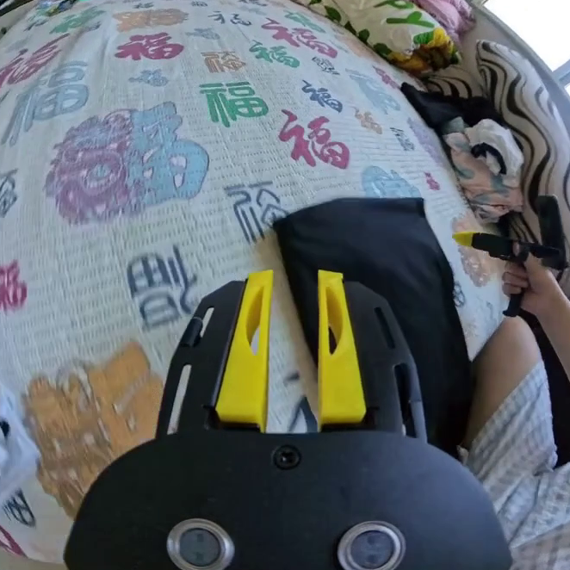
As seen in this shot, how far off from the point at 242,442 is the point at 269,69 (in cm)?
46.8

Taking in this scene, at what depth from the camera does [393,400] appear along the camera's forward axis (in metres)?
0.063

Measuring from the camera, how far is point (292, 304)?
0.757 feet

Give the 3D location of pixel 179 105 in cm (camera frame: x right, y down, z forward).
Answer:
(-13.4, -21.9, 23.2)

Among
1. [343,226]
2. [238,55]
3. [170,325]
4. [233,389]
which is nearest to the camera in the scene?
[233,389]

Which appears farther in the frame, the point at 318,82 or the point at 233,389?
the point at 318,82

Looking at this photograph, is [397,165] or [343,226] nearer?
[343,226]

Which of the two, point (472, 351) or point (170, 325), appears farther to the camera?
point (472, 351)

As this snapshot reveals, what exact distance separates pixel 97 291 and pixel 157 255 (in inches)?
2.45

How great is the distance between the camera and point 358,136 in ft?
1.097

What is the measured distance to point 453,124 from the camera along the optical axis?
47.3 centimetres

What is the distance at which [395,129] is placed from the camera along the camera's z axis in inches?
15.57

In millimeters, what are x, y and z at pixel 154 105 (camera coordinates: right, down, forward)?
(-164, -217, 221)

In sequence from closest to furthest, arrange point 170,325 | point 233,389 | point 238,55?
point 233,389
point 170,325
point 238,55

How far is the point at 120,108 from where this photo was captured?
0.203 meters

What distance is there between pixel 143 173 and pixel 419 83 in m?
1.020

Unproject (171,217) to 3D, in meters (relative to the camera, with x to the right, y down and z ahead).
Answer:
(-0.105, -0.061, 0.205)

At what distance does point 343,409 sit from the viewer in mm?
63

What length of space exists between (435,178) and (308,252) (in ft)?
1.281

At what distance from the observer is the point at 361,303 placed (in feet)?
0.317

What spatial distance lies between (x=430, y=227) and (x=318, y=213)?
7.51 inches

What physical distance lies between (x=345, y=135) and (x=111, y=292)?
36.7 cm

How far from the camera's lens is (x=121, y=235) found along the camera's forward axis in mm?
185
